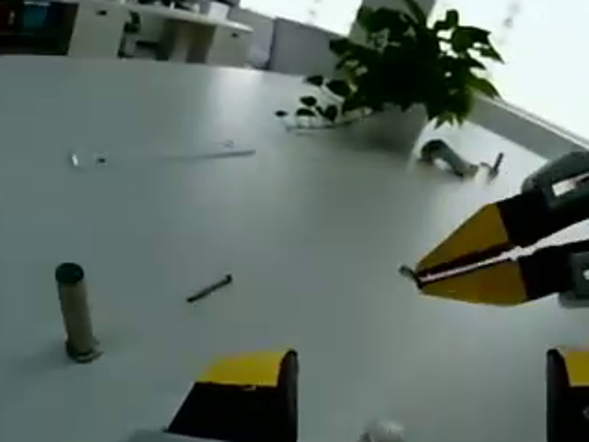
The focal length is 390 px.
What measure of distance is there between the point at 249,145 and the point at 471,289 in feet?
1.748

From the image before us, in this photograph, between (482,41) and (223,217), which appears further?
(482,41)

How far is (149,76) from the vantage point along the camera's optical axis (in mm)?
850

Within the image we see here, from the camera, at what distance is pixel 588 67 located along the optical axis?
5.739 feet

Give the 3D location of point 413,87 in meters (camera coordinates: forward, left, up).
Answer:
(0.787, -0.251, 0.290)

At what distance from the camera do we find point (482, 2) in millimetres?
2146

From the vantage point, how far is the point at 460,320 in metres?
0.366

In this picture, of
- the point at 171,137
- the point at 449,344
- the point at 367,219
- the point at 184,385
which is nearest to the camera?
the point at 184,385

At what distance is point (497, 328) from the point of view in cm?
36.5

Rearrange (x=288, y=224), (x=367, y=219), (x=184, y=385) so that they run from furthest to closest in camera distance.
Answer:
(x=367, y=219), (x=288, y=224), (x=184, y=385)

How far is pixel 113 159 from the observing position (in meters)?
0.465

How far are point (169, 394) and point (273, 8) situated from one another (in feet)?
13.553

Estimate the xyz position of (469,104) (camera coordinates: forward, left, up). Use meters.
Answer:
(0.860, -0.420, 0.287)

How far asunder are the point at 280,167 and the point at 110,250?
1.091 ft

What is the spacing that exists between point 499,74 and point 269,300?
249.0cm

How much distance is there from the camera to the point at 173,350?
0.260m

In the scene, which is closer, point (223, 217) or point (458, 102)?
point (223, 217)

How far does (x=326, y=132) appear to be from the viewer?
85.3 cm

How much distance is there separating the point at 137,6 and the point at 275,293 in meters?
3.121

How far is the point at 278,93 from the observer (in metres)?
1.075

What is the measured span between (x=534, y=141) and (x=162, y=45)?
3.683 meters

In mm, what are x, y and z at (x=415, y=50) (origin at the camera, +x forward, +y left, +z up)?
(806, -262, 390)

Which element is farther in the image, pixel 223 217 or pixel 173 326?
pixel 223 217
